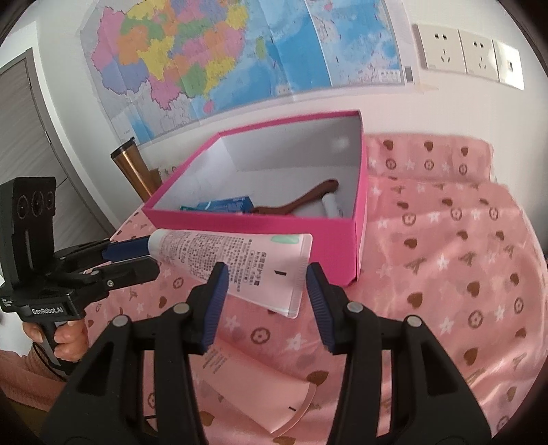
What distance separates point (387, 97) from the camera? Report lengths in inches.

I'd estimate 10.8 in.

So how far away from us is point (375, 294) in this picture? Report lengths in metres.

0.183 m, roughly.

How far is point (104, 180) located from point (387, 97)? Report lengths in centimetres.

My estimate is 135.1 cm.

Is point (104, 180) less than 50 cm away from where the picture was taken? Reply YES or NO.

NO

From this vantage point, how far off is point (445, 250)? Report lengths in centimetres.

It's about 17.8 cm away.

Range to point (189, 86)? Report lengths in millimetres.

400 mm, roughly.

